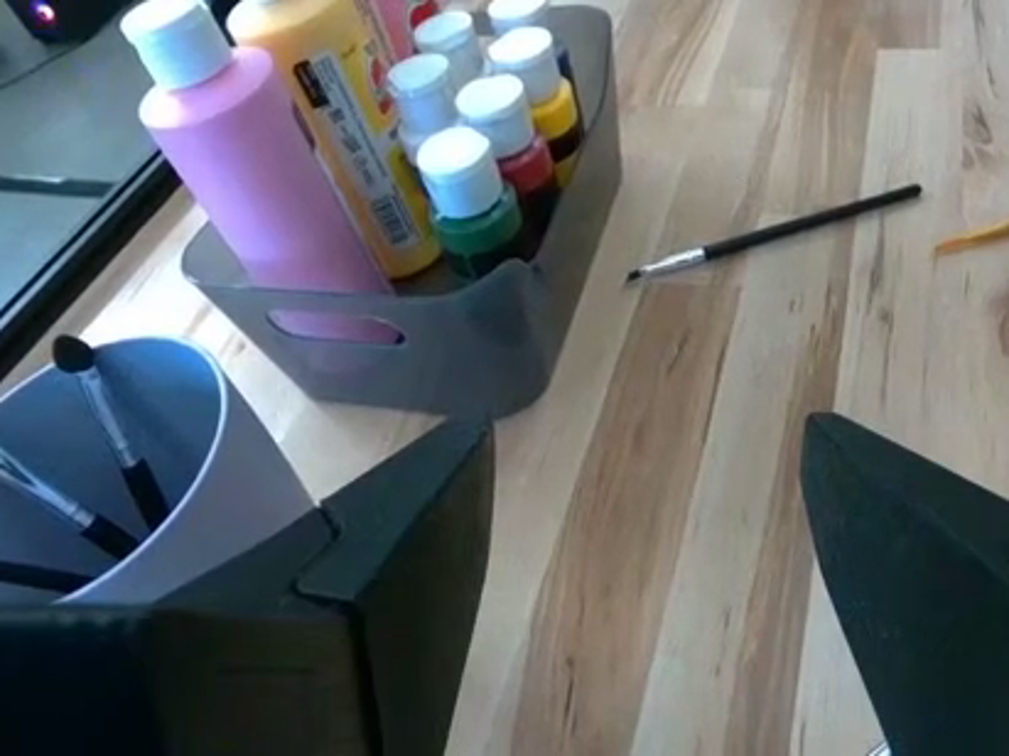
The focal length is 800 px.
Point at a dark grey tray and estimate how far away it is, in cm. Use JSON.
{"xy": [484, 327], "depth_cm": 28.5}
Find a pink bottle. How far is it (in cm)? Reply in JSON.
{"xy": [217, 114], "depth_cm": 26.2}
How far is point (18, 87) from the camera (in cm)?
293.9
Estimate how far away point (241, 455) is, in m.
0.18
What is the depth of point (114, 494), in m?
0.22
